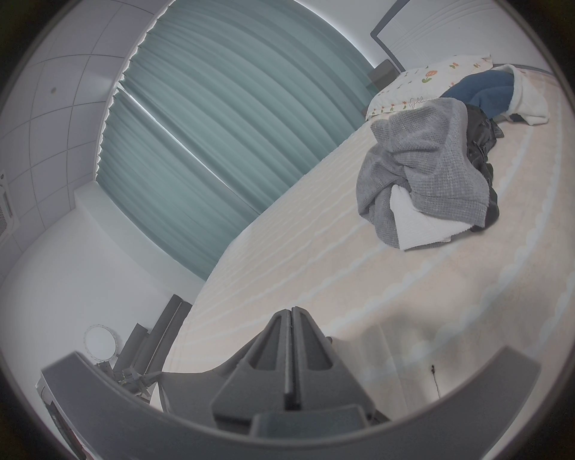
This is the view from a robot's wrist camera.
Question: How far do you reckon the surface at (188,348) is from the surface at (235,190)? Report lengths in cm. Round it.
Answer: That's roughly 134cm.

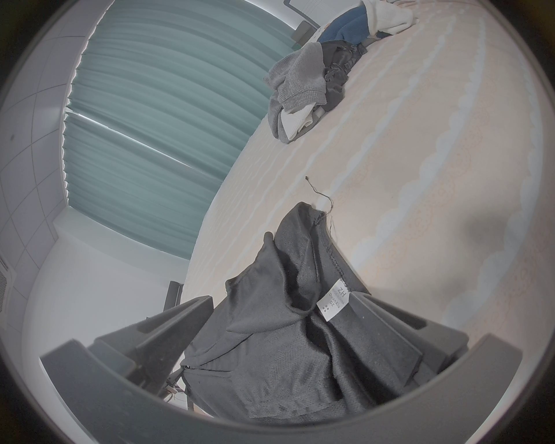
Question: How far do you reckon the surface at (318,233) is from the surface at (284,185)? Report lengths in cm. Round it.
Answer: That's roughly 14cm.

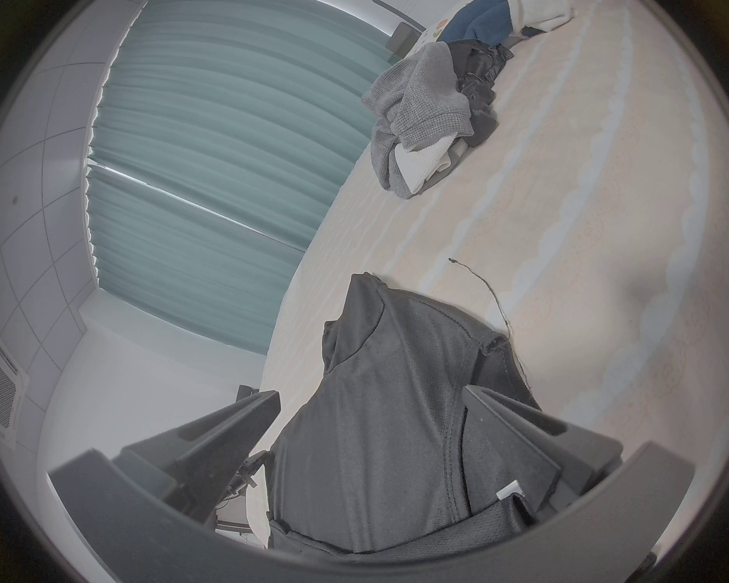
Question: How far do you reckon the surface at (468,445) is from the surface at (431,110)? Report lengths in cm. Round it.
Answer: That's roughly 29cm.

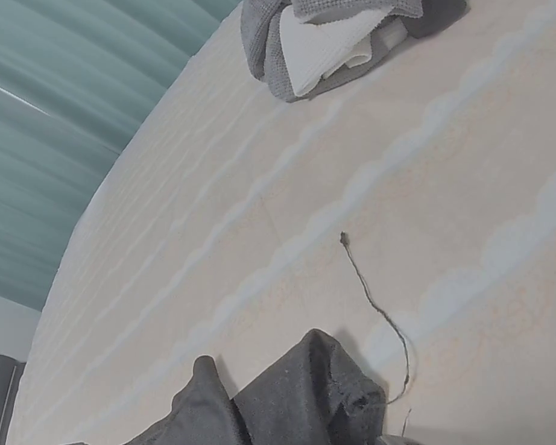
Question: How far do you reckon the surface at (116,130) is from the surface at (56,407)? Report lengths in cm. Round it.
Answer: That's roughly 136cm.

